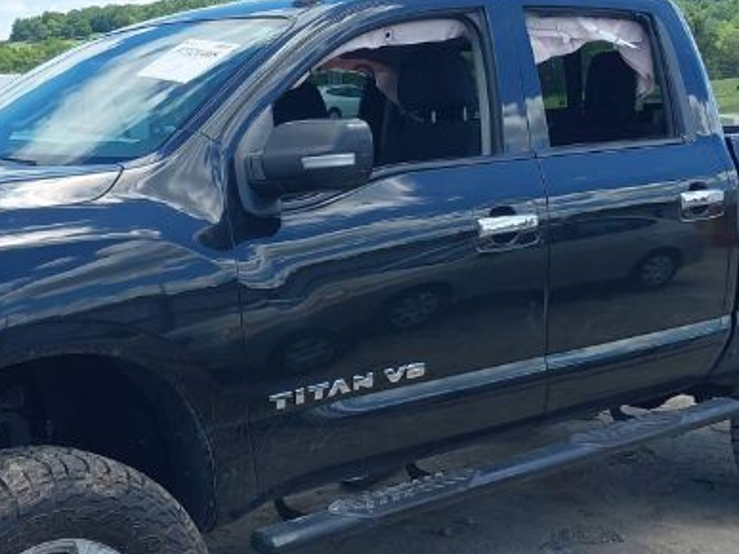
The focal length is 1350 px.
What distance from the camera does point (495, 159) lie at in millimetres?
4381

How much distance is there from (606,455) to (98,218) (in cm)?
219

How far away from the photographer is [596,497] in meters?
5.96

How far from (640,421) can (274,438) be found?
1.84 meters

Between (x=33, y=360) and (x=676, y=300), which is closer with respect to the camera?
(x=33, y=360)

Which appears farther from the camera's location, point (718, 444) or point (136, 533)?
point (718, 444)

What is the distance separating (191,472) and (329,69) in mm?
1413

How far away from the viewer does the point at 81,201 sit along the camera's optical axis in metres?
3.46

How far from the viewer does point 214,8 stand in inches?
183

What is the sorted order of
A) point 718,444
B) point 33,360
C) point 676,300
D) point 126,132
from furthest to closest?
point 718,444 > point 676,300 > point 126,132 > point 33,360

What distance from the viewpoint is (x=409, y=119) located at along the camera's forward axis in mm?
4632

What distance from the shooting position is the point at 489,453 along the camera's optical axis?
6.25m

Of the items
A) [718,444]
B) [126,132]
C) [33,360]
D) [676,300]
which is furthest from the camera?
[718,444]

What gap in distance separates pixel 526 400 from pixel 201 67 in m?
1.50

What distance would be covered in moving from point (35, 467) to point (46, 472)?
3 cm

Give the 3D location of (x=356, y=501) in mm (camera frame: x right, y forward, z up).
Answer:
(-40, 4057, -681)

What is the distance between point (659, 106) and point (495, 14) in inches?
36.1

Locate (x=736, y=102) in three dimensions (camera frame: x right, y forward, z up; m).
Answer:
(12.82, 48.58, 6.08)

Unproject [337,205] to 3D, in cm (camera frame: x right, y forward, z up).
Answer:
(-9, 390, 20)

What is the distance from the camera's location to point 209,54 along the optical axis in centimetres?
415

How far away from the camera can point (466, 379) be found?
13.8 ft

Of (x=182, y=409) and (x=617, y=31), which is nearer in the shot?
(x=182, y=409)

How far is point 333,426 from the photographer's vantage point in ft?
12.8
